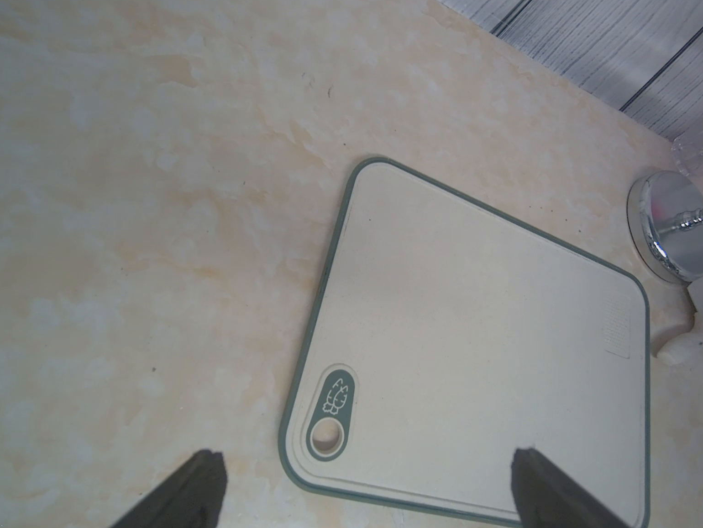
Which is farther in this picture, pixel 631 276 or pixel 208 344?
pixel 631 276

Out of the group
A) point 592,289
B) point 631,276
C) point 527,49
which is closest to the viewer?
point 592,289

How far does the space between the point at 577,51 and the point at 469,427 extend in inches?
18.36

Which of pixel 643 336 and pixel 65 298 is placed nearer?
pixel 65 298

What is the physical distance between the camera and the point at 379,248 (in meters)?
0.287

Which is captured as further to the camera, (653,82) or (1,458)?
(653,82)

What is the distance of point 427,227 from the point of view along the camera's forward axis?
0.308 metres

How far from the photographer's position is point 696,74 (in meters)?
0.414

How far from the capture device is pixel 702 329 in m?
0.388

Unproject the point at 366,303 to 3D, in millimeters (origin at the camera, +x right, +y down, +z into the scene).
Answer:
(14, 33, 272)

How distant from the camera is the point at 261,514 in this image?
21.6cm

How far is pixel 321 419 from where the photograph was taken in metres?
0.240

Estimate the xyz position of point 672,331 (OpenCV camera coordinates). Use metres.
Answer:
(0.417, 0.082, 0.394)

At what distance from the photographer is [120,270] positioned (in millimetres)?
221

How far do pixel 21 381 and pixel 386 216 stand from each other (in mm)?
289

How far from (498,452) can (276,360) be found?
0.722ft

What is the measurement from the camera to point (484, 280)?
0.316 metres

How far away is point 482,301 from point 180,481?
294mm

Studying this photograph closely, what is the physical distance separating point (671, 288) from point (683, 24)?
0.307m

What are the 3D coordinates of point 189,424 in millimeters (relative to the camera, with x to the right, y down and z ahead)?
(-115, 107, 215)

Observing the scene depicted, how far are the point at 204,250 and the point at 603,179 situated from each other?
1.620 feet

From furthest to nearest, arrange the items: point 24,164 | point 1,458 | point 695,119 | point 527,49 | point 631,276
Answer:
point 695,119 → point 527,49 → point 631,276 → point 24,164 → point 1,458

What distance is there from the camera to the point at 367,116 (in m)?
0.316
